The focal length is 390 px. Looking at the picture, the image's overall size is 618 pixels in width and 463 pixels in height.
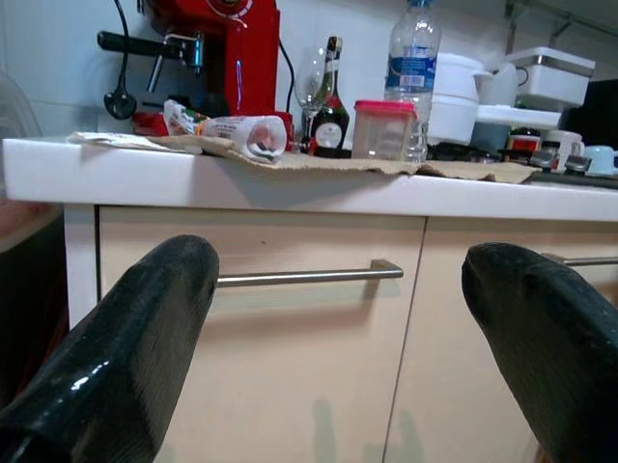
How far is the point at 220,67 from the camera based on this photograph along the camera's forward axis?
0.655 m

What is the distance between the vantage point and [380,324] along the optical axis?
15.74 inches

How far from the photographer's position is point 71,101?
2.404 feet

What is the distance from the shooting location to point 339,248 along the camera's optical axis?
35.6 cm

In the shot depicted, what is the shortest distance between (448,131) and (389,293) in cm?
52.6

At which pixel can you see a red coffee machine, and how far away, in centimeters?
(245, 54), 63.9 centimeters

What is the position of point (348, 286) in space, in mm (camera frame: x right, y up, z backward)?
(36, -59, -369)

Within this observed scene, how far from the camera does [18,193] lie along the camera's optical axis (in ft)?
0.801

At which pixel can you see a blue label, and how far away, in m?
[413,64], 0.489 m

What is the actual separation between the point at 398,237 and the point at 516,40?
1037 mm

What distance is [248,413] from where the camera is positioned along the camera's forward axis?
361 millimetres

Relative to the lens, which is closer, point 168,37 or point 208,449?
point 208,449

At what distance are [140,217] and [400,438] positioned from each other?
38.2cm

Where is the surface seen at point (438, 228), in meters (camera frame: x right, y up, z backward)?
(0.133, -0.004, -0.401)

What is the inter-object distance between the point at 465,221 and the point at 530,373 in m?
0.360

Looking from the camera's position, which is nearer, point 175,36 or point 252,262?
point 252,262

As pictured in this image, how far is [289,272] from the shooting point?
32.8 cm

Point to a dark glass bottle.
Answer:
(330,115)

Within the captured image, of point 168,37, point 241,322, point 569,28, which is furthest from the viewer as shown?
point 569,28

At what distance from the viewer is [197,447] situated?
0.348 meters
